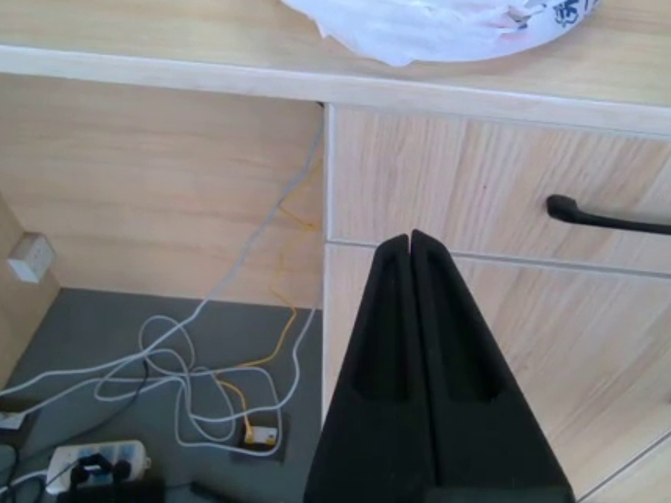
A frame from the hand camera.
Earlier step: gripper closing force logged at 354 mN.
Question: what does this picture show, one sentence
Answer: A robot gripper in front of a light wood desk with a black-handled front, with loose cables on the floor under the open side.

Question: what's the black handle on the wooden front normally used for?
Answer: pulling it open

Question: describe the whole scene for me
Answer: A black two-fingered gripper points at a light wood desk unit with drawer or cabinet fronts on the right. On the left is an open space under the desktop with tangled white and yellow cables, a power strip and a small box on a dark floor. A white plastic bag with blue print sits on the desktop.

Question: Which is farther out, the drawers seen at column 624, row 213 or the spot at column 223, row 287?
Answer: The spot at column 223, row 287.

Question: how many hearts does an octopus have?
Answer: An octopus has three hearts.

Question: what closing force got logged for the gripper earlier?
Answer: The logged closing force was 354 mN.

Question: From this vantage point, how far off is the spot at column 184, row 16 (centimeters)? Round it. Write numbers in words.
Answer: Thirty-five centimetres.

